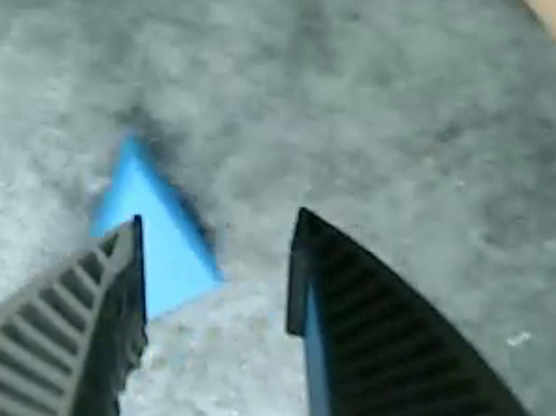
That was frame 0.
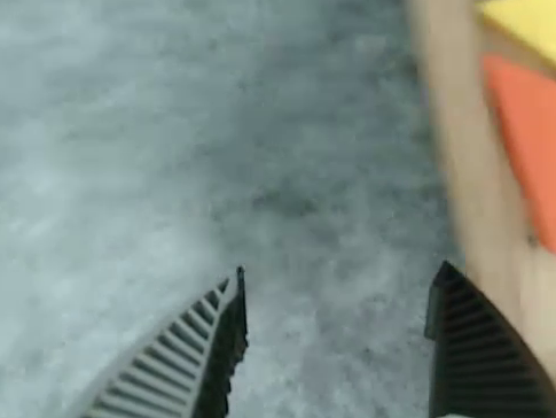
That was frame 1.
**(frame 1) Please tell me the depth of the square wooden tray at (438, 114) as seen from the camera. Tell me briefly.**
Around 112 mm.

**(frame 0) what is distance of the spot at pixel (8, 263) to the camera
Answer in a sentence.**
It's about 154 mm away.

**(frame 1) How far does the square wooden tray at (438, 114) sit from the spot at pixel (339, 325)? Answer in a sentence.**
It's about 58 mm.

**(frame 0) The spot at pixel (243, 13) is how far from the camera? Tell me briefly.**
About 132 mm from the camera.

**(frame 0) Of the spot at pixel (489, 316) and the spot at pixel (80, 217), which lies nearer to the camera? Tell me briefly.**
Going with the spot at pixel (80, 217).

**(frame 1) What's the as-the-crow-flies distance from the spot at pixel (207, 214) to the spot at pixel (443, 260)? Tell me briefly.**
Approximately 60 mm.

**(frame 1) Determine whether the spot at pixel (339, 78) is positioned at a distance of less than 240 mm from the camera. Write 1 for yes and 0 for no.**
1

